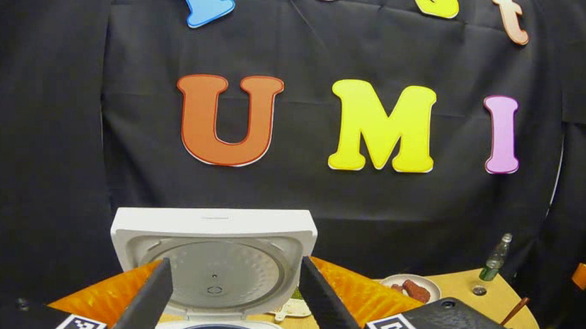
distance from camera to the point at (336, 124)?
Maybe 764 millimetres.
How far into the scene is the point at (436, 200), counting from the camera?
780 millimetres or so.
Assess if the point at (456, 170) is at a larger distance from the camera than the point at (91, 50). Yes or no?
Yes.
